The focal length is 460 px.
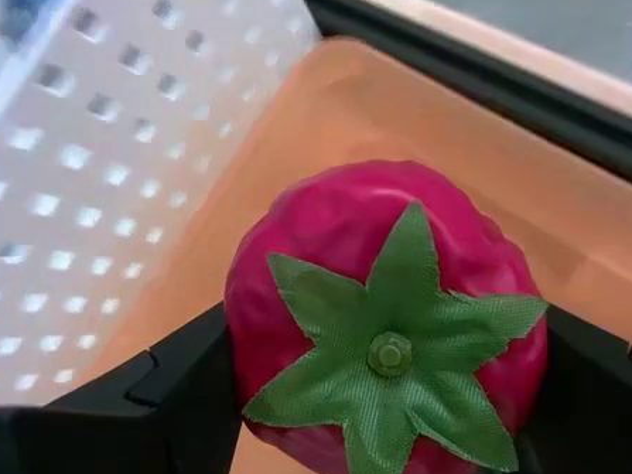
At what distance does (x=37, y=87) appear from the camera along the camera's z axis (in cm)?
14.2

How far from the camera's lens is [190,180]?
0.715 feet

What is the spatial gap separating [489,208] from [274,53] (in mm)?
123

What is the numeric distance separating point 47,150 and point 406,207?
13.3 centimetres

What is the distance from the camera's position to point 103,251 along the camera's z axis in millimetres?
199

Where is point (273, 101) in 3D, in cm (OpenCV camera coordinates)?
(-2.1, -6.8, 23.3)

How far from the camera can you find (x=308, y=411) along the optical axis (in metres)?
0.076

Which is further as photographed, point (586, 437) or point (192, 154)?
point (192, 154)

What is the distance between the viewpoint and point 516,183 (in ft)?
0.639

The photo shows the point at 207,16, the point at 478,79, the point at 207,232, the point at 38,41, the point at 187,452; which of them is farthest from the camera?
the point at 207,232

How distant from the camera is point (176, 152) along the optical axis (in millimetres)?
202

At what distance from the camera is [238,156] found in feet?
0.772

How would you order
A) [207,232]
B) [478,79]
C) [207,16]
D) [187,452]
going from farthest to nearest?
[207,232] > [478,79] > [207,16] > [187,452]

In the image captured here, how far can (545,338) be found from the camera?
77 millimetres

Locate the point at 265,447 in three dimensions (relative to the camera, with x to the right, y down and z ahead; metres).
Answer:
(-0.024, 0.100, 0.218)

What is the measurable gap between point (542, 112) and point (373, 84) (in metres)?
0.074

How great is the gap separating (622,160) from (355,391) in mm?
166

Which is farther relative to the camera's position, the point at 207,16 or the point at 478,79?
the point at 478,79

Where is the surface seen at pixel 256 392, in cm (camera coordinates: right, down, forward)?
(-1.0, 2.8, 8.3)

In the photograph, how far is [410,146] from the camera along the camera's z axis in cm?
21.7

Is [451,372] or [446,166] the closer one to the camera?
[451,372]

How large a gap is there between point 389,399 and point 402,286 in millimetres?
18

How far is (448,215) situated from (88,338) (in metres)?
0.202
